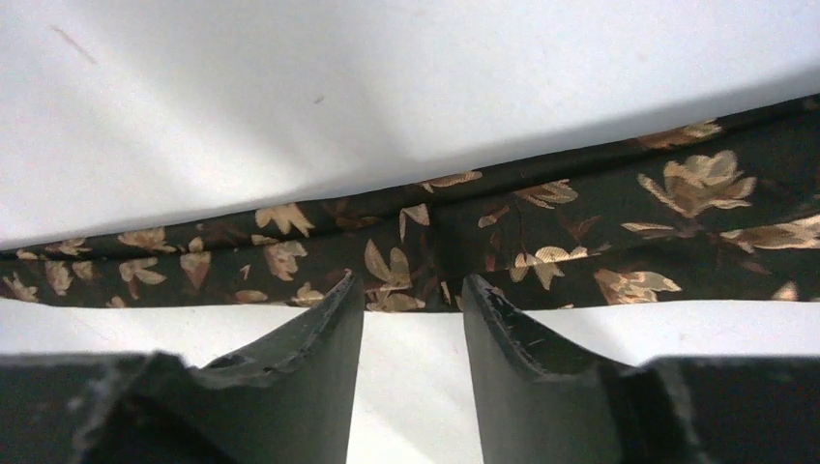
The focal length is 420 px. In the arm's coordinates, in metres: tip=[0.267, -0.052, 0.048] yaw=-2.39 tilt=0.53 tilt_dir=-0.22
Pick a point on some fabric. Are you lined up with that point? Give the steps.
Fabric: at (667, 217)
Spot straight below the gripper: (425, 258)
Offset right in the picture ≈ 0.082 m
Offset up in the picture ≈ 0.025 m
Picture right, in the arm's axes = (cos(yaw), sin(yaw)) = (cos(-2.39), sin(-2.39)) = (-0.731, -0.683)
Picture up, in the arm's axes = (-sin(yaw), cos(yaw)) = (0.683, -0.731)
Move = offset right * picture right + offset up * picture up = 0.082 * (-0.731, -0.683) + 0.025 * (0.683, -0.731) = (-0.043, -0.074) m
New position = tip + move = (0.267, -0.052) + (-0.043, -0.074) = (0.224, -0.126) m
Length of the move = sqrt((-0.043)^2 + (-0.074)^2) = 0.086 m
Lined up (within 0.02 m)? 0.086 >= 0.02, so no
